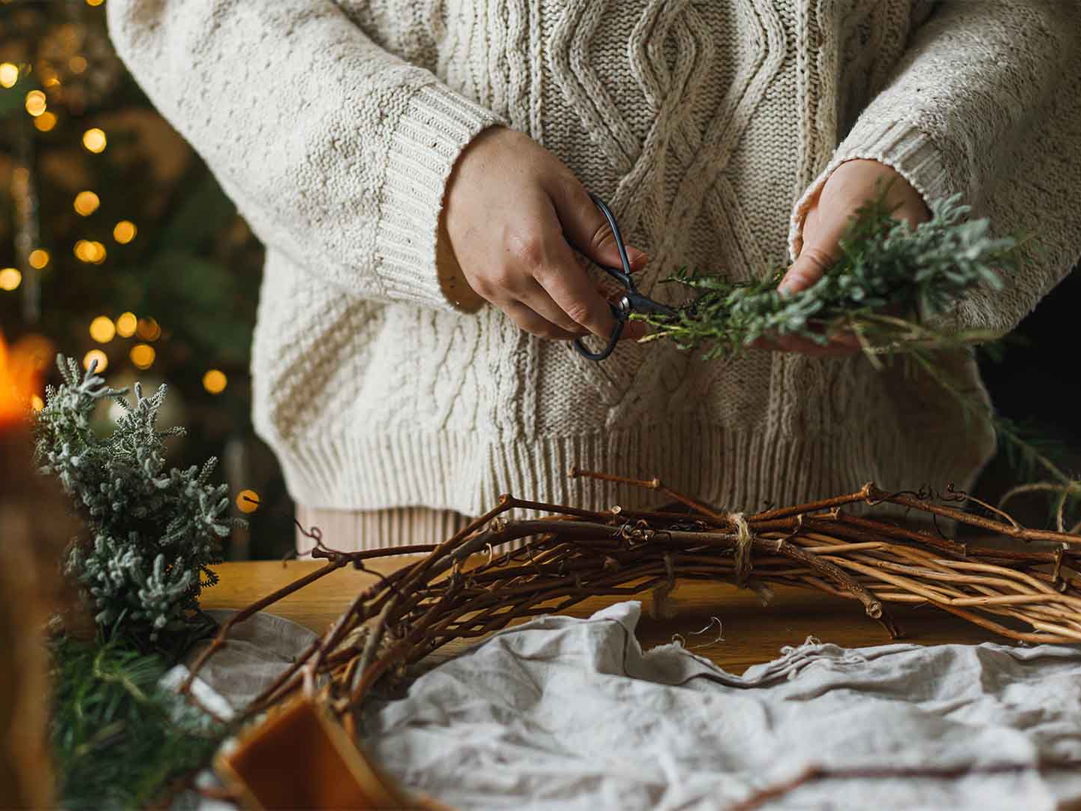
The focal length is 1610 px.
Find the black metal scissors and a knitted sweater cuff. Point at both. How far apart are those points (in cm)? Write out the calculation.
Black metal scissors: pixel (626, 297), depth ≈ 95.8 cm
Knitted sweater cuff: pixel (423, 192), depth ≈ 103.6 cm
Gap across the image ≈ 14.3 cm
Depth gap = 103.6 − 95.8 = 7.8 cm
Straight-line distance = √(gap across the image² + depth gap²) = √(14.3² + 7.8²) = 16.3 cm
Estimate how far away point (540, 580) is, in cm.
94.2
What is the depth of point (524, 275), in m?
0.987
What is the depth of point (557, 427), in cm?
113.4
